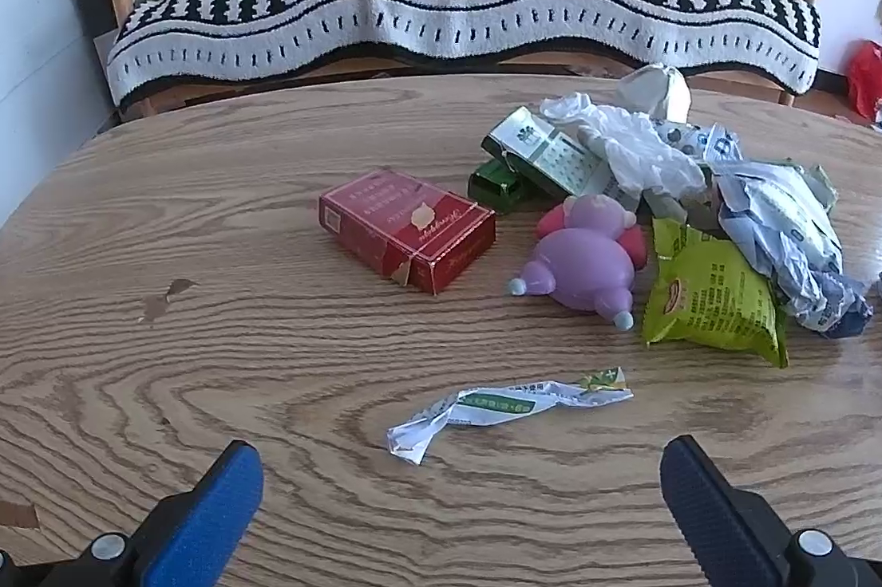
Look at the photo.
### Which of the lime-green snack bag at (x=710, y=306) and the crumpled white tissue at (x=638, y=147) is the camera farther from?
crumpled white tissue

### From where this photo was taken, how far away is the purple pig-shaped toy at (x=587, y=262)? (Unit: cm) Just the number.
23.4

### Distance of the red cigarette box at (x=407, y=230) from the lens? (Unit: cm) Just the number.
26.4

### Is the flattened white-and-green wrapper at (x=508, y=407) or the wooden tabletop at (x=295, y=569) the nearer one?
wooden tabletop

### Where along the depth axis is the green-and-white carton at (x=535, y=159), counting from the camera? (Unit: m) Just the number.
0.282

